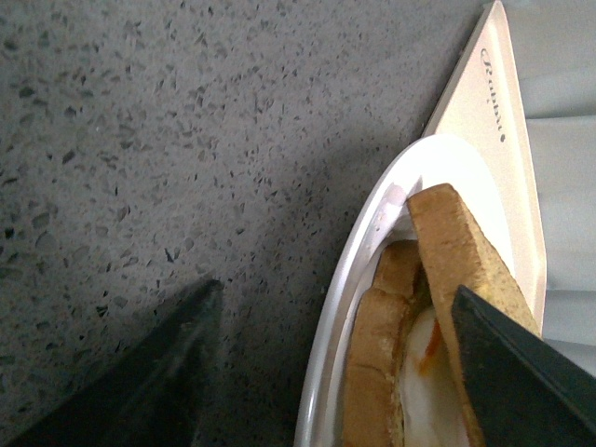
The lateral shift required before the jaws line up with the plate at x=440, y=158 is 2 inches right.
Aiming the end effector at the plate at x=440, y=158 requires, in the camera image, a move up.
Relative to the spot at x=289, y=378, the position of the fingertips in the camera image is higher.
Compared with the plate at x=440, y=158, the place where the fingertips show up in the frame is lower.
